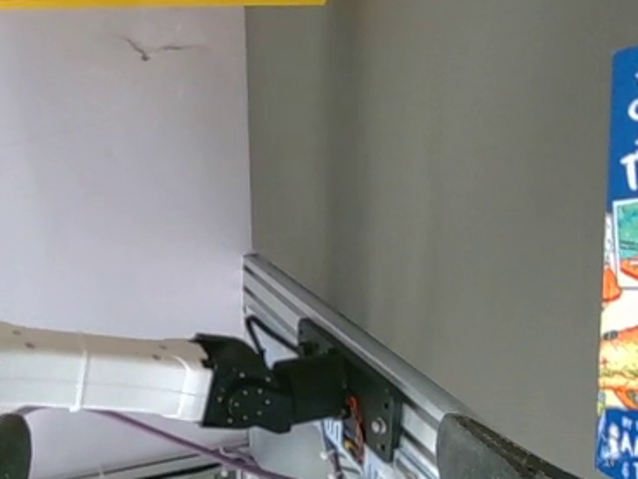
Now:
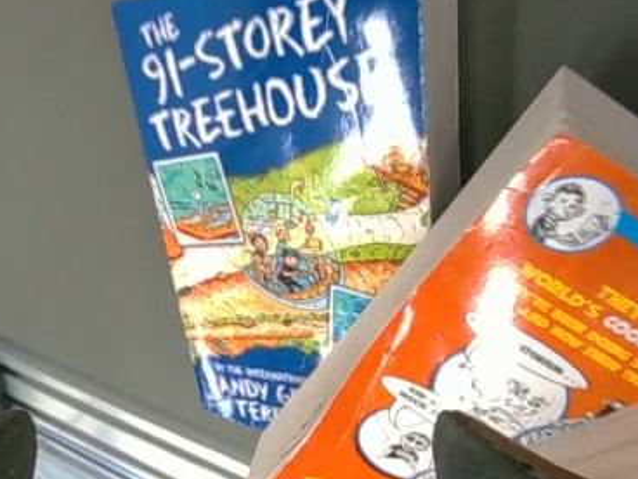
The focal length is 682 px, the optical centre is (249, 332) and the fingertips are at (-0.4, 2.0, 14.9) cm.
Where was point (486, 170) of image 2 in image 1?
out of view
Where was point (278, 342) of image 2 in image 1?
out of view
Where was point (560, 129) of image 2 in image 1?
out of view
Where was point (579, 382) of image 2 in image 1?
out of view
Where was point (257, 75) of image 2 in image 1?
out of view
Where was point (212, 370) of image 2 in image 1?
[616, 425]
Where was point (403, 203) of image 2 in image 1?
out of view
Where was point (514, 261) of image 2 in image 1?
out of view
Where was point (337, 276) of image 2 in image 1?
out of view
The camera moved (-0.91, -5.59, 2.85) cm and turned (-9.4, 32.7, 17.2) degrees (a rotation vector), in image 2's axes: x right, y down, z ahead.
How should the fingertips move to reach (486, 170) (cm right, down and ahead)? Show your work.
Match in image 1: out of view, so can't triangulate
Depth by eye ≈ 19.9 cm
Right of the camera = (x - centre x) · depth / focal length = (486 - 249) · 19.9 / 682 = 6.9 cm
Down from the camera = (y - centre y) · depth / focal length = (170 - 332) · 19.9 / 682 = -4.7 cm
From the fingertips = (right, down, depth) - fingertips = (6.9, -4.7, 19.9) - (-0.4, 2.0, 14.9) = (7.3, -6.7, 5.0) cm
Between the fingers? no
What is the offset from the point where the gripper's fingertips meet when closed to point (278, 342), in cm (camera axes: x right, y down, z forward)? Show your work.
Match in image 1: out of view, so can't triangulate
Depth by eye ≈ 29.9 cm
Right of the camera = (x - centre x) · depth / focal length = (278 - 249) · 29.9 / 682 = 1.3 cm
Down from the camera = (y - centre y) · depth / focal length = (342 - 332) · 29.9 / 682 = 0.4 cm
From the fingertips = (right, down, depth) - fingertips = (1.3, 0.4, 29.9) - (-0.4, 2.0, 14.9) = (1.7, -1.6, 15.0) cm
Between the fingers? no
